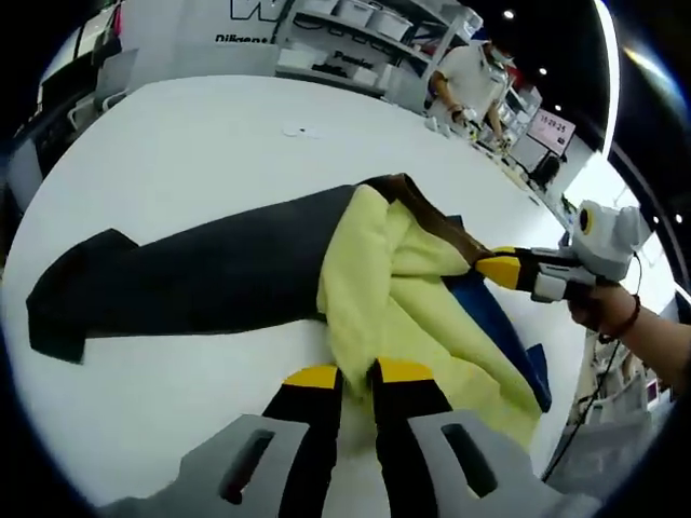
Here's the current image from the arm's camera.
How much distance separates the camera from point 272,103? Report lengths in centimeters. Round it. 39cm.
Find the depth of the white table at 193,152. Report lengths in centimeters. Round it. 20cm.
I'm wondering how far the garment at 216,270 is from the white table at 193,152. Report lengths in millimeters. 182mm.
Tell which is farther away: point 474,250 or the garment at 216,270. Point 474,250.
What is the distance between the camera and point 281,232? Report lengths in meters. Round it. 0.17m.
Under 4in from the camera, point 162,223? Nope.
